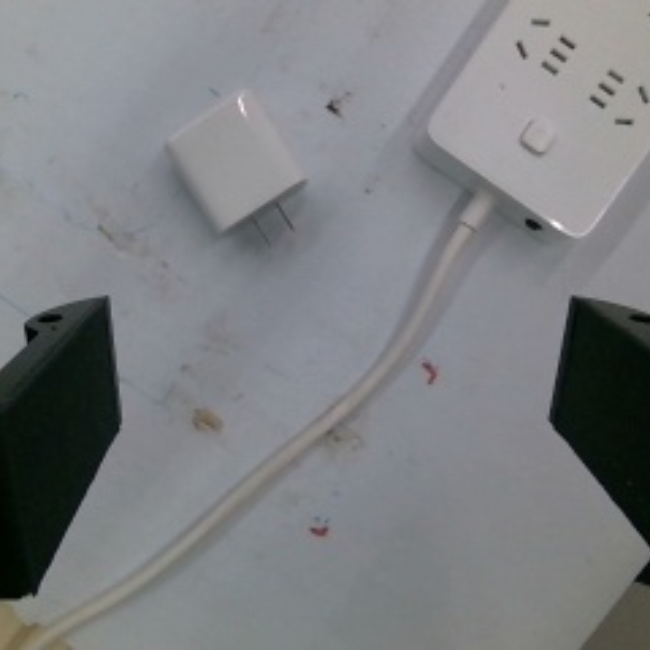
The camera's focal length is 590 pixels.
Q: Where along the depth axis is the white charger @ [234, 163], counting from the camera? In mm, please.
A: about 264 mm
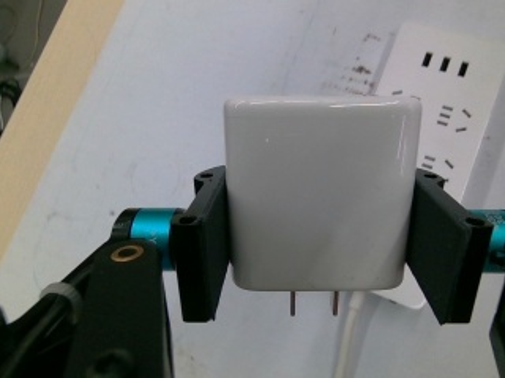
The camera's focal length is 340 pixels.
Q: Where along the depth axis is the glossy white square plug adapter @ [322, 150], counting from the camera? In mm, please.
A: about 85 mm
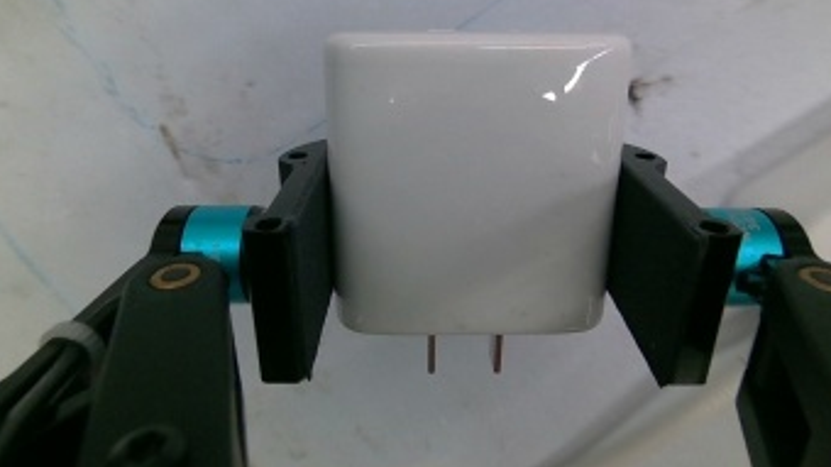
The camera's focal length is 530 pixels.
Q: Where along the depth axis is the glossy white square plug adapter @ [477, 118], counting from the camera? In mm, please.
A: about 86 mm
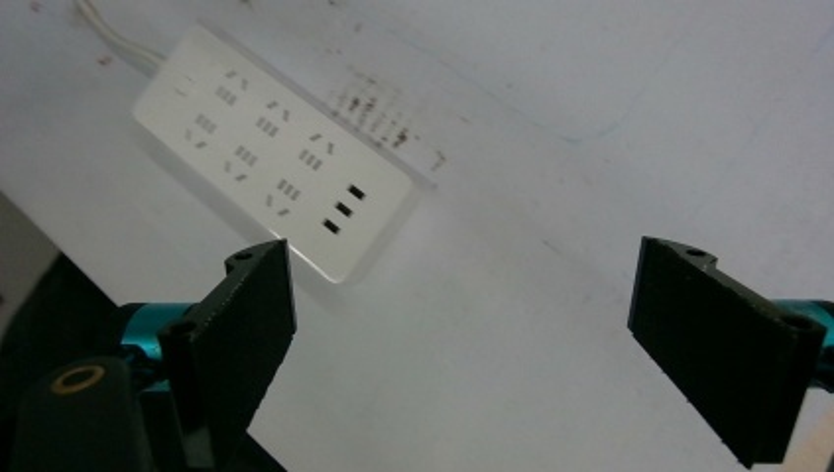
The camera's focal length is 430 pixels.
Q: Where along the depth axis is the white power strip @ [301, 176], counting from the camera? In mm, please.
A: about 289 mm
